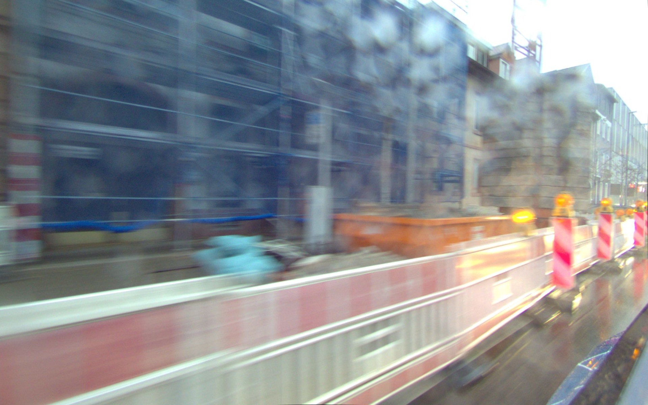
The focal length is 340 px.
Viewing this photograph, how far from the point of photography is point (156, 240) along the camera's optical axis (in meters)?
8.49

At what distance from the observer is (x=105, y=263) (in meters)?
6.18

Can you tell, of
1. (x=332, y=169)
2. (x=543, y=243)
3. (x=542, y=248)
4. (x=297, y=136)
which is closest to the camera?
(x=542, y=248)

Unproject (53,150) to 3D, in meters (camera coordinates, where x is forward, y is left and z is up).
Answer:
(7.21, 5.72, 1.01)

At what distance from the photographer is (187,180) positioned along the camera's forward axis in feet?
29.1

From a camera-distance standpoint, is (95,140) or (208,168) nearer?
(95,140)

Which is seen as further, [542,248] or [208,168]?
[208,168]

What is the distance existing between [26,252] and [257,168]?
18.6 ft

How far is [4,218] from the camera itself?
528 centimetres

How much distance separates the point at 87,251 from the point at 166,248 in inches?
59.2

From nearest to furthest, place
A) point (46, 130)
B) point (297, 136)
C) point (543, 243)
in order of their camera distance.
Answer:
point (543, 243) < point (46, 130) < point (297, 136)

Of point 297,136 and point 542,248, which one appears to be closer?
point 542,248

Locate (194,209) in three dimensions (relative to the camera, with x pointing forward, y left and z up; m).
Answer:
(8.95, 3.34, -0.28)

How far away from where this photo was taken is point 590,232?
726 cm

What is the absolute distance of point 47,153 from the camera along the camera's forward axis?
7.03 meters

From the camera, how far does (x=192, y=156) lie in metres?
8.90

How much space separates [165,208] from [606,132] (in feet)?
179

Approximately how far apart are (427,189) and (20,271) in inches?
588

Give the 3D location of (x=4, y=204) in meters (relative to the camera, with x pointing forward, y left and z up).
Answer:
(5.27, 4.96, -0.09)

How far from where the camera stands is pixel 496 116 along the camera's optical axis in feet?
35.8

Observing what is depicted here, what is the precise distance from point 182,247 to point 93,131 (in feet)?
8.92

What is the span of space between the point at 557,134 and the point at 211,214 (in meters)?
10.3

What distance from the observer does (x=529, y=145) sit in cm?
1028
